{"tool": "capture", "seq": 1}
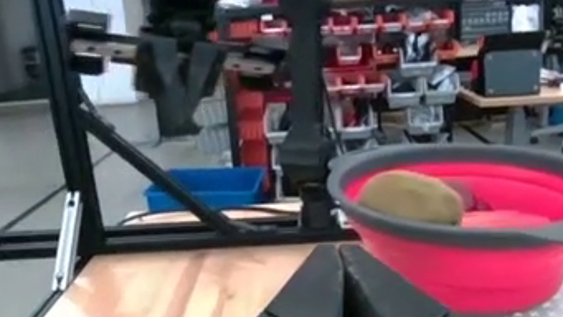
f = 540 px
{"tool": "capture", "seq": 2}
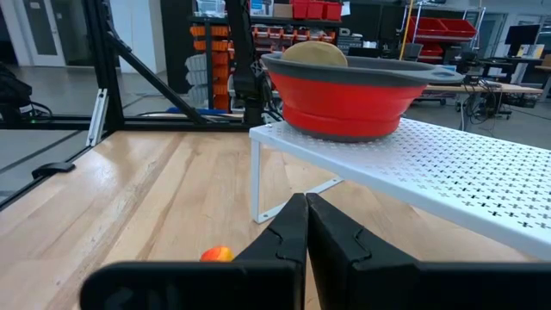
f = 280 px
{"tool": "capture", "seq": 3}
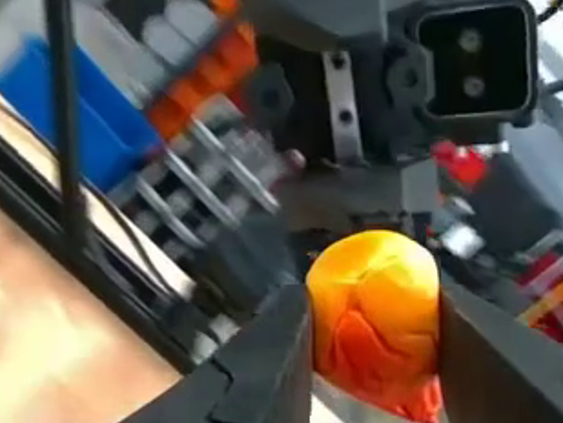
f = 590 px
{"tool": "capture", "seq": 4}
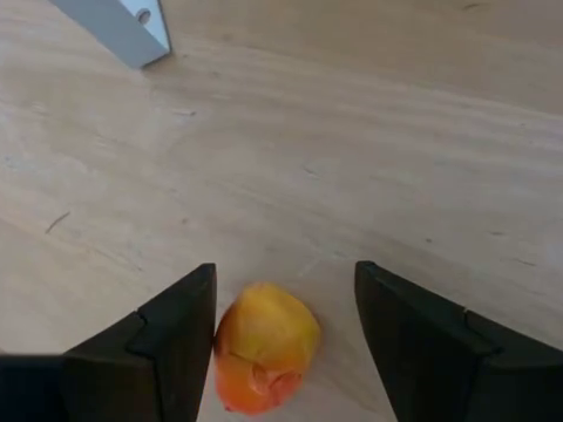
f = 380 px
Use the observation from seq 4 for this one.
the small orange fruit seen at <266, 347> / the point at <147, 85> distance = 0.10 metres
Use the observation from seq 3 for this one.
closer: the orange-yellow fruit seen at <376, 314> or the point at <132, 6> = the orange-yellow fruit seen at <376, 314>
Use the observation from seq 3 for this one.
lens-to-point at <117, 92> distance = 2.56 metres
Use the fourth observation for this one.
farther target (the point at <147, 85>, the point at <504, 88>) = the point at <147, 85>
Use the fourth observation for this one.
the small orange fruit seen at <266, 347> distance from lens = 0.10 metres
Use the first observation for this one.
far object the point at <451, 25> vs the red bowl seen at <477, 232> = the point at <451, 25>
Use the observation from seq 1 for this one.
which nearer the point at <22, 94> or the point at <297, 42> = the point at <297, 42>
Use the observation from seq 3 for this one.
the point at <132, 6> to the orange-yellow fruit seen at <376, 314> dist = 4.86 metres
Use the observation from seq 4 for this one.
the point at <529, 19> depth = 0.11 metres
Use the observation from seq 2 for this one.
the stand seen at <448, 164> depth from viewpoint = 0.26 metres
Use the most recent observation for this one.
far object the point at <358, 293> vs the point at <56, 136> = the point at <56, 136>
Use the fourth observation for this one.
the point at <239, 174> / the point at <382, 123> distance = 0.05 metres
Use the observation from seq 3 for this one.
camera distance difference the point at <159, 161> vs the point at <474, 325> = 2.39 metres
